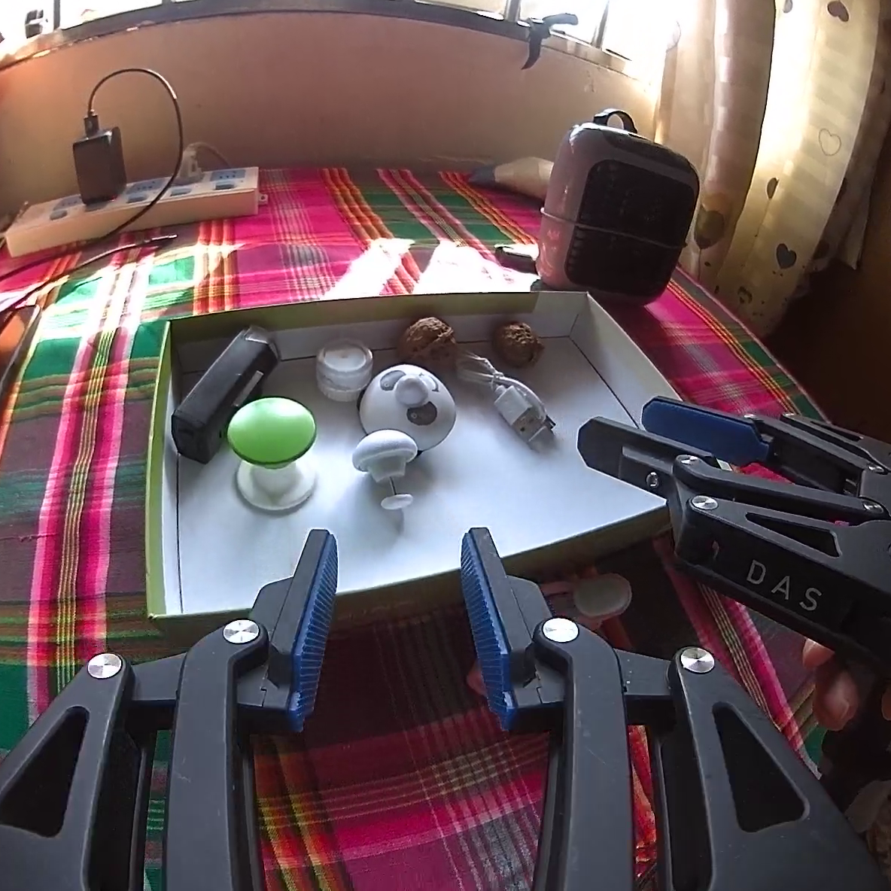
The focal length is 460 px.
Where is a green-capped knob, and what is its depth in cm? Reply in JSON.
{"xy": [270, 430], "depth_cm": 16.3}
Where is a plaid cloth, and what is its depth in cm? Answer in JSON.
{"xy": [463, 797], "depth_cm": 11.3}
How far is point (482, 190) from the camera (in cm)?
47.6
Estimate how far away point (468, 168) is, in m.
0.521
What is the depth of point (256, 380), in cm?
19.6
